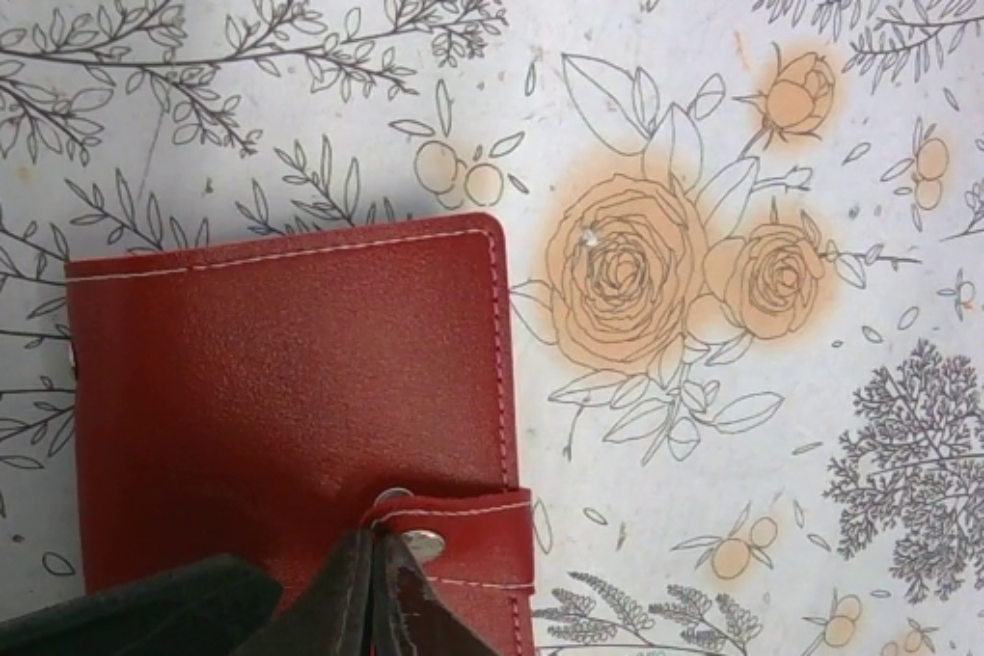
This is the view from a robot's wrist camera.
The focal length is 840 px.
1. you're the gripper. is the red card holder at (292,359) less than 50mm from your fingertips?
yes
